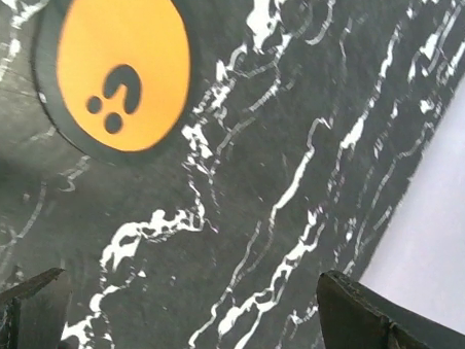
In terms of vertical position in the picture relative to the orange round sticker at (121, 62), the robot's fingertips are further down.
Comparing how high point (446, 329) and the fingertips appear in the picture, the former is lower.
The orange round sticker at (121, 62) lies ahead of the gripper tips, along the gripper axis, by 10.0 cm.
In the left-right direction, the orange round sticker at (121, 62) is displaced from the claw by 3.2 cm to the left.
